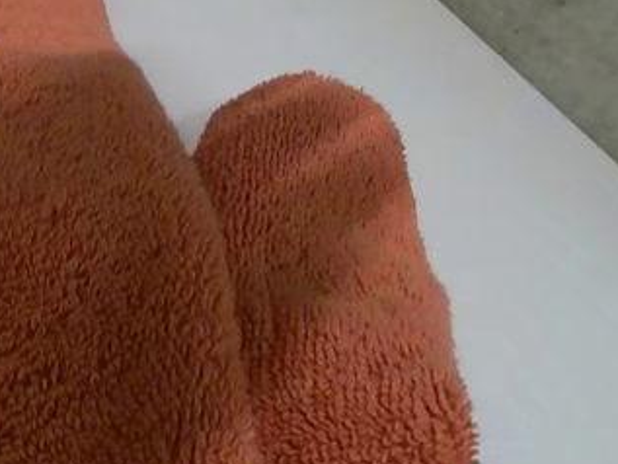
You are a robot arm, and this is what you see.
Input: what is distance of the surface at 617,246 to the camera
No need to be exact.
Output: around 51 centimetres
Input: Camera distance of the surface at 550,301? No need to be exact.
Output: around 40 centimetres
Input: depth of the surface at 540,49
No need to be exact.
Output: around 65 centimetres
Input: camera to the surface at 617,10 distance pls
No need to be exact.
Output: around 62 centimetres
